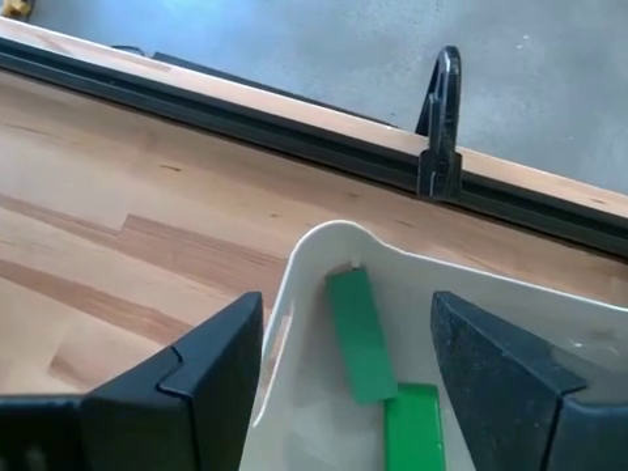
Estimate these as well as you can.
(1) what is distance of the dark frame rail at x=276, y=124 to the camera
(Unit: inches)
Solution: around 11.3in
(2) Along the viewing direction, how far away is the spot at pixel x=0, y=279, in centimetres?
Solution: around 28.7cm
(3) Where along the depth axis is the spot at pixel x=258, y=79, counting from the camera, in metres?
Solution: around 1.354m
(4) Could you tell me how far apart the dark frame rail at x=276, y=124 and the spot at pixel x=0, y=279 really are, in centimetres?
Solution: around 21.7cm
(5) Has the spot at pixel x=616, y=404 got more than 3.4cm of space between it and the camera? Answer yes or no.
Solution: yes
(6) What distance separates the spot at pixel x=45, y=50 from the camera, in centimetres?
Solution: around 31.5cm
